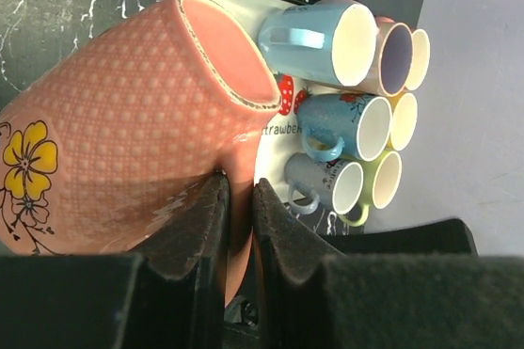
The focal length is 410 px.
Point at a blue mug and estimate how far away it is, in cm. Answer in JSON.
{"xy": [316, 39], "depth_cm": 38.0}
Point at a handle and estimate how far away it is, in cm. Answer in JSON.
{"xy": [322, 155], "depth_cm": 47.9}
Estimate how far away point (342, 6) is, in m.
0.395
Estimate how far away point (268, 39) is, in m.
0.448
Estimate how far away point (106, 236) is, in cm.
13.8
